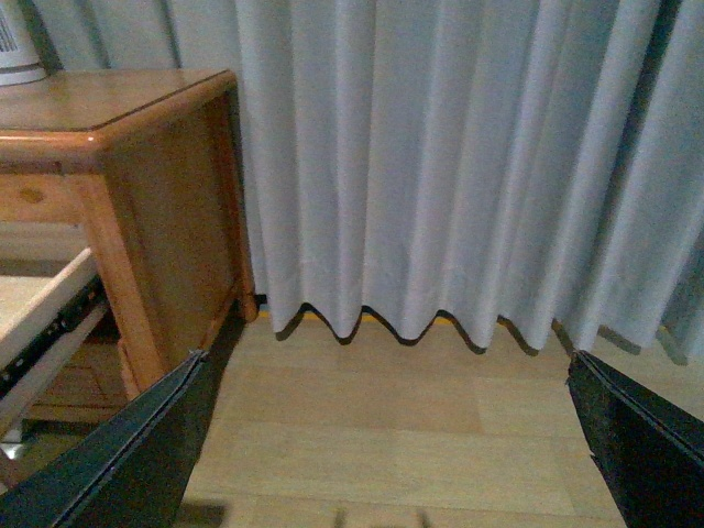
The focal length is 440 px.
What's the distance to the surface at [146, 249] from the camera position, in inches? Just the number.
19.7

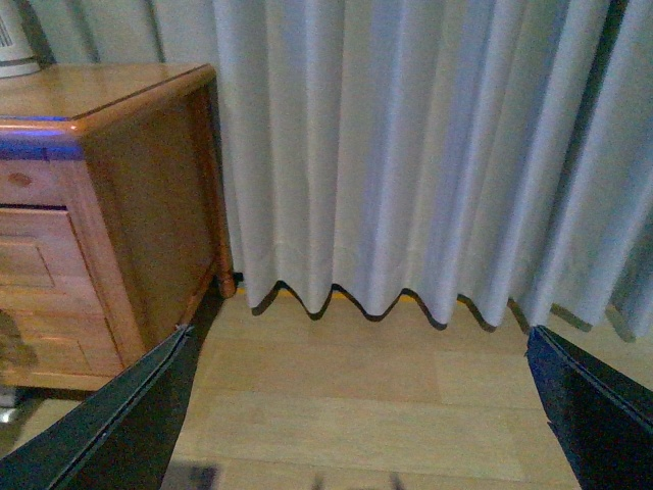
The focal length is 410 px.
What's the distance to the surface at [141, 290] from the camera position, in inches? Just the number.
22.4

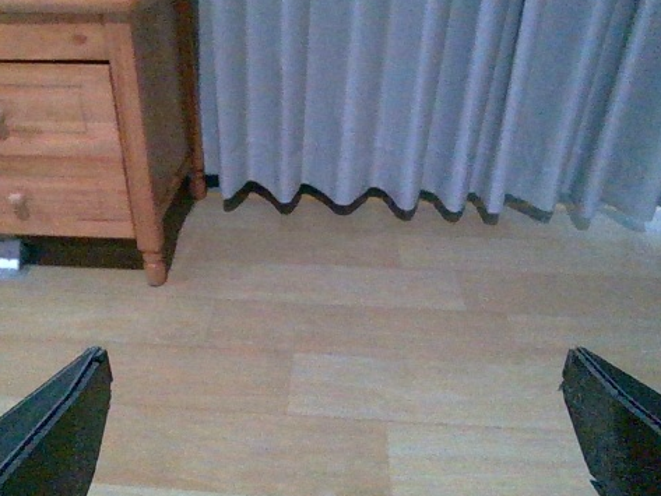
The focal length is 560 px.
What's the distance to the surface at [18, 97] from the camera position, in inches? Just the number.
31.0

